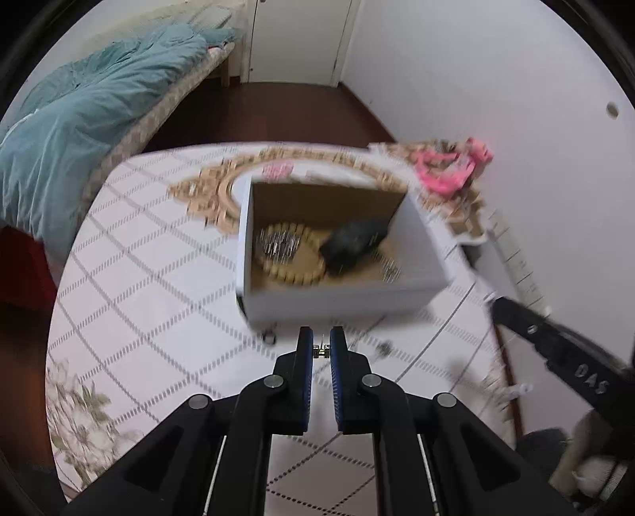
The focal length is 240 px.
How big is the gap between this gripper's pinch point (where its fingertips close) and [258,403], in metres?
0.072

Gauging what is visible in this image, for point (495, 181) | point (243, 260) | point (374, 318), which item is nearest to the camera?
point (243, 260)

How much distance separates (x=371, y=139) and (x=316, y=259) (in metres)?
1.413

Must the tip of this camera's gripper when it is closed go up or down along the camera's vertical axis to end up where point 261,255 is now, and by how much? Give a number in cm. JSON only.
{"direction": "up", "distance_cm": 5.0}

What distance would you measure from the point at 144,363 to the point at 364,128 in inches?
67.86

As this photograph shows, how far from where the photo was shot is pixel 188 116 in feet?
3.990

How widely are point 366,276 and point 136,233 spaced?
0.284 m

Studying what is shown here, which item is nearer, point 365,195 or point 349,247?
point 349,247

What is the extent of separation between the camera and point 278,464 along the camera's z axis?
0.502ft

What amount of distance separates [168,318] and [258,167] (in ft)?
0.810

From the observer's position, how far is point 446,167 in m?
0.803

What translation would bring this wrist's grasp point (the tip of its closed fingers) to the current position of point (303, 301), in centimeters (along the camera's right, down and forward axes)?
(-1.1, -1.1, 4.9)

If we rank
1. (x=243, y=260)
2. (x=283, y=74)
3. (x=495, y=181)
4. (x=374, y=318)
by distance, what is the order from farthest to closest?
(x=283, y=74) > (x=495, y=181) > (x=374, y=318) > (x=243, y=260)

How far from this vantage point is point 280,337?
21.4cm

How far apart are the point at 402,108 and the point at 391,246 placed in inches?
50.55

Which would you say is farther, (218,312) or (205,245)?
(205,245)

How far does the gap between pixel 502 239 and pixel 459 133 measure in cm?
47.8

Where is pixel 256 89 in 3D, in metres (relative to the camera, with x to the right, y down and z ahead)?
(-0.532, -1.521, 1.594)

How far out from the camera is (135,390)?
0.155 meters

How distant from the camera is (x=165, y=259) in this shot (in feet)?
0.752

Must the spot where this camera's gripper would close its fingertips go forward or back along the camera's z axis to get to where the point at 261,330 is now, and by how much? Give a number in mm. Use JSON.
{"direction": "forward", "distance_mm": 83}

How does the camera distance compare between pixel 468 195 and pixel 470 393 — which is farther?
pixel 468 195

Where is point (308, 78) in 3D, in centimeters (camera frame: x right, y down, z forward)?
(-10.0, -180.7, 177.4)

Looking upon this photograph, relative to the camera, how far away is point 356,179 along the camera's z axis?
0.357m

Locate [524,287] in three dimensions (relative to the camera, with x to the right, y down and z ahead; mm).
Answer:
(676, 56, 592)

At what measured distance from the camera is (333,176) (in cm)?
35.1

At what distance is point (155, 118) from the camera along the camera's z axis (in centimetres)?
43.7
